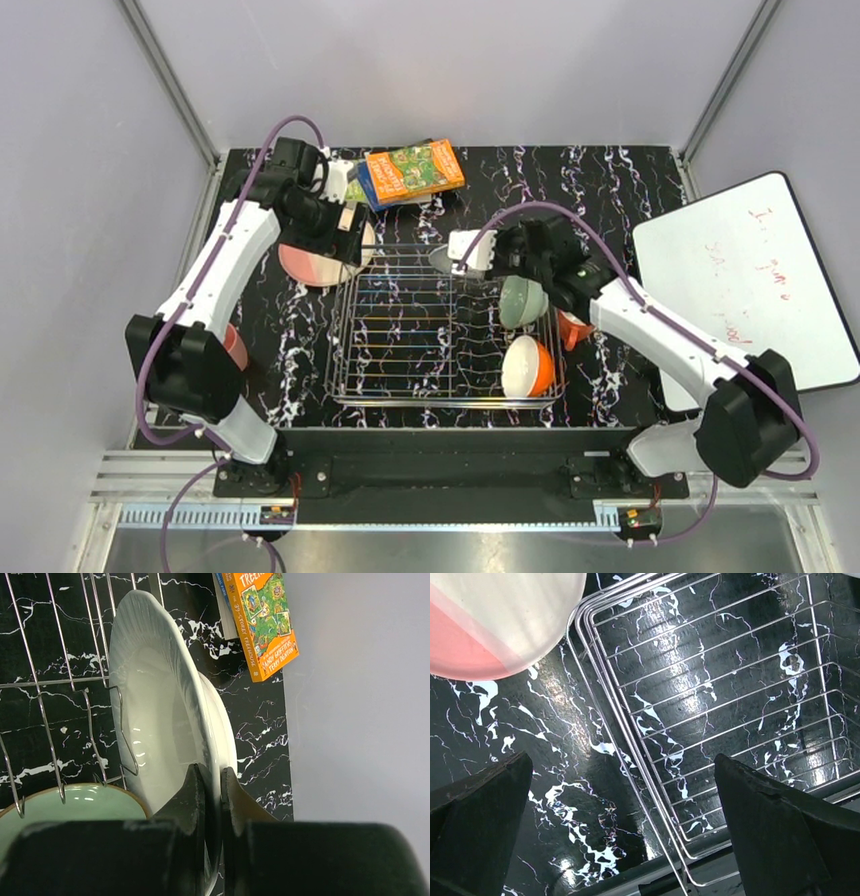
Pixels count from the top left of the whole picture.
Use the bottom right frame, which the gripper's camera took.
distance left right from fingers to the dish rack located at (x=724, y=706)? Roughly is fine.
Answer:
Just about 0.11 m right.
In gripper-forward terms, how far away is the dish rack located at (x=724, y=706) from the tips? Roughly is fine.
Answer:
0.15 m in the pointing direction.
